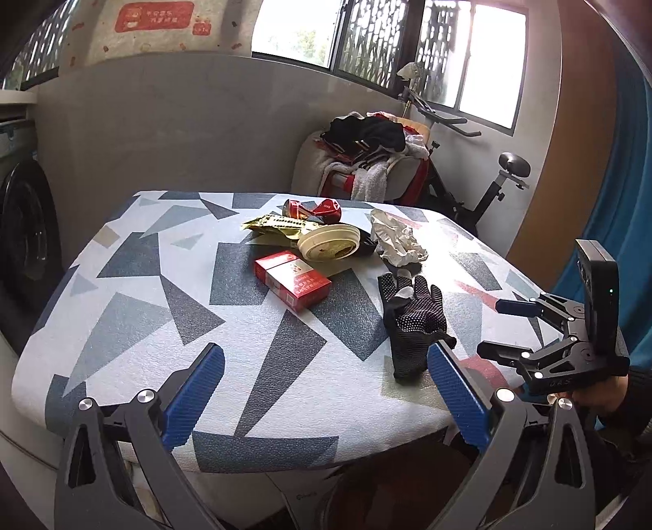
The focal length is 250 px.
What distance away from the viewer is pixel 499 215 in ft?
4.165

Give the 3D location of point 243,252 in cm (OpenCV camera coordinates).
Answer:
(-12.3, -2.8, 37.1)

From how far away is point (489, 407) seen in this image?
0.062 m

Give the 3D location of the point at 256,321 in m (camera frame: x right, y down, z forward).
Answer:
(-0.075, 0.055, 0.266)

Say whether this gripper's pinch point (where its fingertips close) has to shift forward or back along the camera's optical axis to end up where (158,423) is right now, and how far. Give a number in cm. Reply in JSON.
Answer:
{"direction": "back", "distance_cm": 7.3}

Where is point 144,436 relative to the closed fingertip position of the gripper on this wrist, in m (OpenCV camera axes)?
(-0.051, 0.012, -0.085)

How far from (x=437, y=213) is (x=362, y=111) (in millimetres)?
1098

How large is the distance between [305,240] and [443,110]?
1.941 metres

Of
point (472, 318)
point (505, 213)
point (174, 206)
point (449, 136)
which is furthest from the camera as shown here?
point (449, 136)

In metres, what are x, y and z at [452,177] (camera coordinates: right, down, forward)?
(0.906, -0.665, 1.522)

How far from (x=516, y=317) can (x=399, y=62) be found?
2.181 meters

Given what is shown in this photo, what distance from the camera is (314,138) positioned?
1218 mm

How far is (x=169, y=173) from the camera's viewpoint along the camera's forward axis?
3.008ft

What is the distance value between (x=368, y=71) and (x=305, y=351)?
2001 mm

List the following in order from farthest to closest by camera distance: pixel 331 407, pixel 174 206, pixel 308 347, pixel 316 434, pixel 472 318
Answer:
1. pixel 174 206
2. pixel 472 318
3. pixel 308 347
4. pixel 331 407
5. pixel 316 434

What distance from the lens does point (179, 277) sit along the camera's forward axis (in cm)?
29.5

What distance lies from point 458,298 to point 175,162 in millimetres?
1168

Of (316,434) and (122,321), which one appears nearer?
(316,434)

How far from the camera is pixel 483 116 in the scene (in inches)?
51.35

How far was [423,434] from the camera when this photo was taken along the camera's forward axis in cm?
19.0

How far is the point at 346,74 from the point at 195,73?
1045mm

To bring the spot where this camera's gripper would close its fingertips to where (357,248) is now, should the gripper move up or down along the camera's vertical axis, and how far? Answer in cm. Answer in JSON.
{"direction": "up", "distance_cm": 6.8}

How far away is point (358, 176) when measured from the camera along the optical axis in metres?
1.090

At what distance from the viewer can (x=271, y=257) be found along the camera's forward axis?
12.94 inches

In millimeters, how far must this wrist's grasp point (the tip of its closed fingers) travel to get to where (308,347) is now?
127

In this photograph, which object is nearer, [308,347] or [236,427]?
[236,427]

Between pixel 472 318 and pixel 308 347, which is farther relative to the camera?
pixel 472 318
